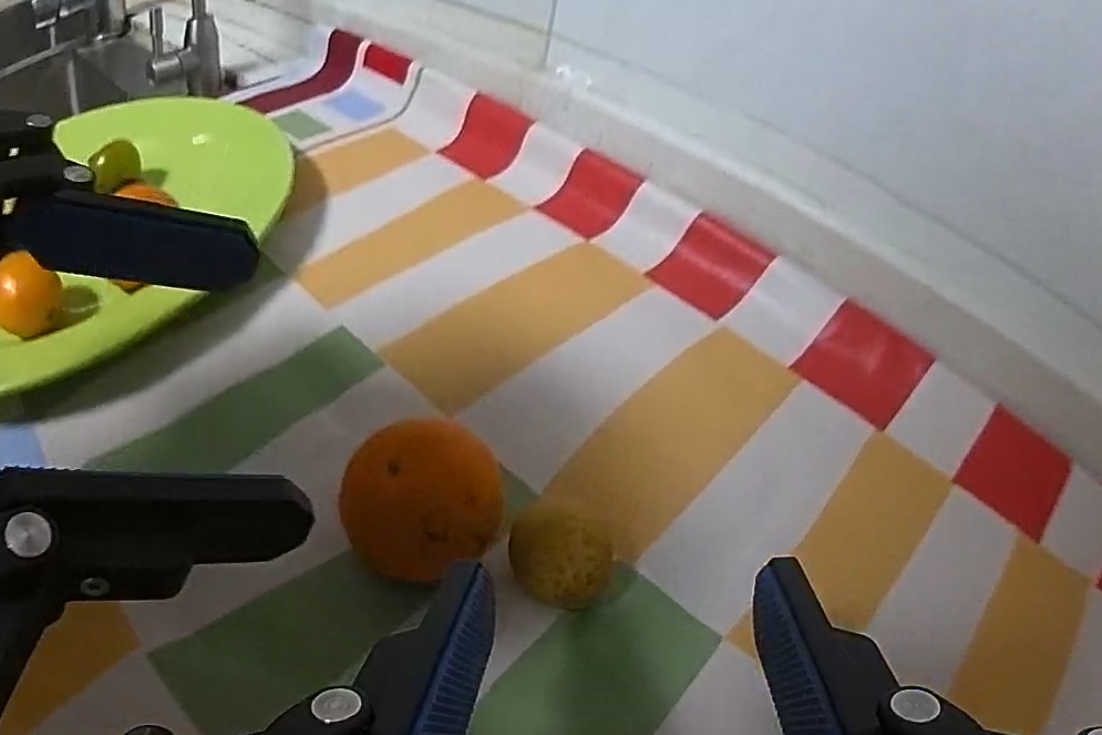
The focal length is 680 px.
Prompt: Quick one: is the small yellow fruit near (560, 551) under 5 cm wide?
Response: yes

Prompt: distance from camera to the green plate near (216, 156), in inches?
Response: Somewhere near 10.4 in.

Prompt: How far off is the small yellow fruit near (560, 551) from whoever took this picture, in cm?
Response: Somewhere near 15.9 cm.

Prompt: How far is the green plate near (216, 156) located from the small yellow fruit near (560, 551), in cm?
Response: Approximately 25.3 cm.

